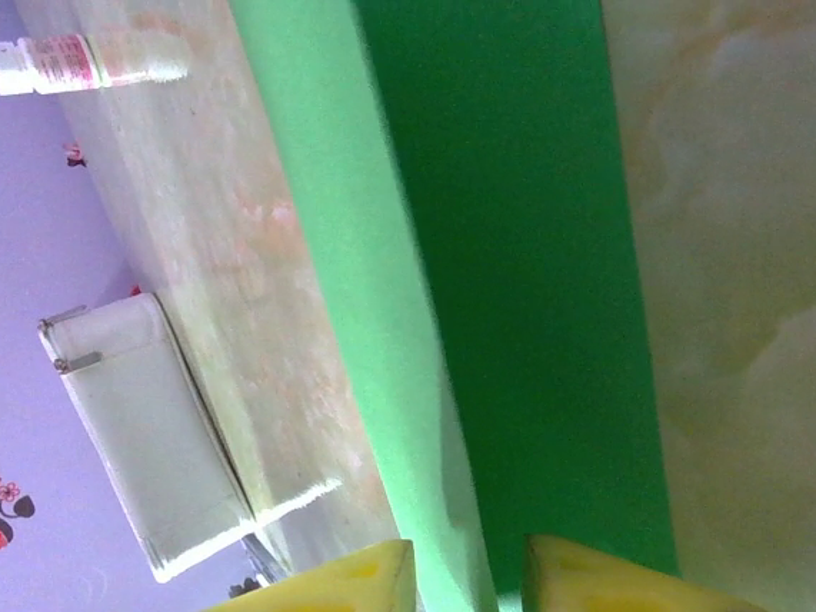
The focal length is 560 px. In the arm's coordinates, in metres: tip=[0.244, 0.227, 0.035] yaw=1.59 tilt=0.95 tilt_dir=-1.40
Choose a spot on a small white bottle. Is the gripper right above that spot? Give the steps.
Small white bottle: pixel (60, 63)
Spot straight below the gripper: (488, 548)
Offset right in the image: about -0.371 m
Offset up in the image: about 0.056 m
Image right, in the arm's axes = (cos(yaw), sin(yaw)) = (cos(1.59), sin(1.59)) = (-0.019, 1.000)
Image up, in the arm's axes = (-sin(yaw), cos(yaw)) = (-1.000, -0.019)
Move = offset right * image right + offset up * image up = -0.371 * (-0.019, 1.000) + 0.056 * (-1.000, -0.019) = (-0.049, -0.372) m
New position = tip + move = (0.244, 0.227) + (-0.049, -0.372) = (0.195, -0.145) m
Distance to move = sqrt((-0.049)^2 + (-0.372)^2) = 0.375 m
Lined up (within 0.02 m)? 0.375 >= 0.02, so no
